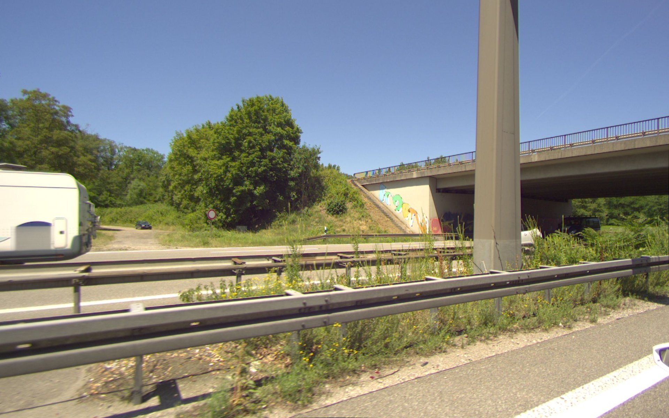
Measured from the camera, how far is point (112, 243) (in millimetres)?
10052

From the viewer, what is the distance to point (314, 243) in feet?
73.2

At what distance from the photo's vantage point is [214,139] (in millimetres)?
37702

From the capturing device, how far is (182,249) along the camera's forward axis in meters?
17.6

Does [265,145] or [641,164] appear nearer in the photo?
[641,164]

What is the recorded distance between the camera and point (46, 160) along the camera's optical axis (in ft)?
141

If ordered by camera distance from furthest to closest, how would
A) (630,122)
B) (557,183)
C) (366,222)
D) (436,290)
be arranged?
(557,183)
(366,222)
(630,122)
(436,290)

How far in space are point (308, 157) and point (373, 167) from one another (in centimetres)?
857

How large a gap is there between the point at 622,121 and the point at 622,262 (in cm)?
2051

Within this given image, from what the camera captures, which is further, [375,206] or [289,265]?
[375,206]

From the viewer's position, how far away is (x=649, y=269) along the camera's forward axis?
26.1 ft

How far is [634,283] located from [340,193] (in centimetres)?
3195

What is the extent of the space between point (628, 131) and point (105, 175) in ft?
94.2

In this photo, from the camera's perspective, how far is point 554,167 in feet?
85.0

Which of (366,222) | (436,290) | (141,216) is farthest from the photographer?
(366,222)

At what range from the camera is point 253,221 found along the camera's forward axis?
3932 centimetres

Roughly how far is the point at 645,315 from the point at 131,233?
39.4ft

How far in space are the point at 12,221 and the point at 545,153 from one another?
1140 inches

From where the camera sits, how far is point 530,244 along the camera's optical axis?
28.9ft

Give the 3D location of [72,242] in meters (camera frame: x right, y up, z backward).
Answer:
(-7.35, -0.82, -9.53)

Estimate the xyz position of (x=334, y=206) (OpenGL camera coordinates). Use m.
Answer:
(-0.28, 0.57, -35.88)

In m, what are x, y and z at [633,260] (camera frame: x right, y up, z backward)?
(5.78, -0.91, -6.69)

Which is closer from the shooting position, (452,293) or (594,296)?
(452,293)
